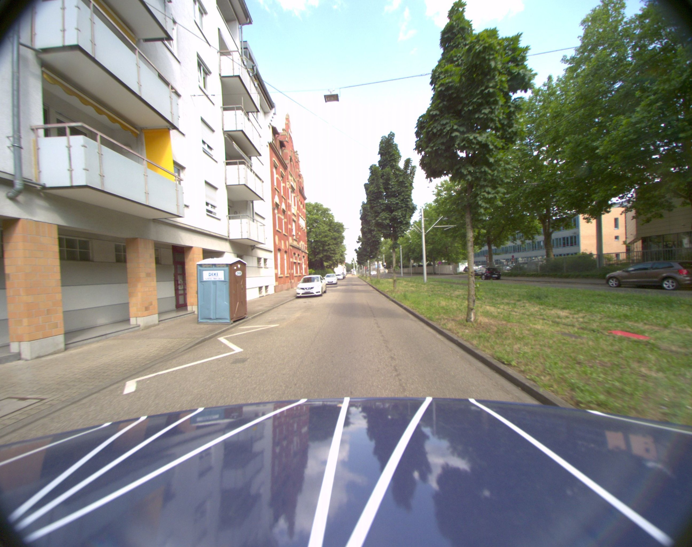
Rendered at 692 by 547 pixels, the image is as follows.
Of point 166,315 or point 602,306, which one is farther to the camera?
point 166,315

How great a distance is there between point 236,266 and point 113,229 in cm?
326

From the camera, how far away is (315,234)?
165 ft

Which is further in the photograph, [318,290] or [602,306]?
[318,290]

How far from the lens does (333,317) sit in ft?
29.9

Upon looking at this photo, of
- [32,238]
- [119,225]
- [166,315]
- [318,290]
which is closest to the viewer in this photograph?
[32,238]

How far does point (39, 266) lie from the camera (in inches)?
198

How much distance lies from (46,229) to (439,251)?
58188 millimetres

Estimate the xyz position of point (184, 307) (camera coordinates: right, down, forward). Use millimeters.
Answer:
(-7726, 1471, 11546)

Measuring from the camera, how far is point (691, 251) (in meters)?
14.7

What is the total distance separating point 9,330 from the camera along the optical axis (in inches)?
216

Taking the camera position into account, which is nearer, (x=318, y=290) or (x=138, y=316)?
(x=138, y=316)

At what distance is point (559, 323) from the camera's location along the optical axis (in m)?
6.39

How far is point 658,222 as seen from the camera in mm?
21440

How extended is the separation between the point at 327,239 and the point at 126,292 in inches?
1640

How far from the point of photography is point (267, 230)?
19.0 meters

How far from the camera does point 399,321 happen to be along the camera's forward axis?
8087 millimetres

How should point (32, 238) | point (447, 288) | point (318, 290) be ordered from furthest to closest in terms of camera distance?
point (447, 288), point (318, 290), point (32, 238)

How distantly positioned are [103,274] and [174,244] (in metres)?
2.15

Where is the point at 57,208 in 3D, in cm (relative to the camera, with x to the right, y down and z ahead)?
(-644, -150, 540)

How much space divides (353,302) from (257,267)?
7641 millimetres

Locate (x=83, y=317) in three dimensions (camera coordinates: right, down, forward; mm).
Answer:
(-7600, 1181, 7012)

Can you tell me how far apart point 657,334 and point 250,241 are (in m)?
14.5
